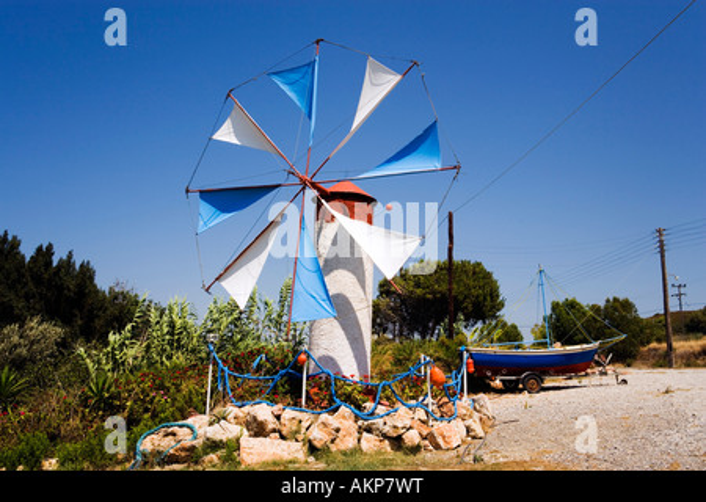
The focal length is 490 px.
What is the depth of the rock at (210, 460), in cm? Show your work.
Opposite edges: (199, 464), (219, 458)
Physical size ≈ 31.8 cm
Size in pixels = sqrt((219 - 199)^2 + (464 - 458)^2) = 21 px
Depth = focal length * physical size / size in pixels = 490 * 31.8 / 21 = 742.0 cm
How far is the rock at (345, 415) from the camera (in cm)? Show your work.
Opposite edges: (333, 414), (355, 417)
Physical size ≈ 38.7 cm
Size in pixels = sqrt((355 - 333)^2 + (417 - 414)^2) = 22 px
Depth = focal length * physical size / size in pixels = 490 * 38.7 / 22 = 862.0 cm
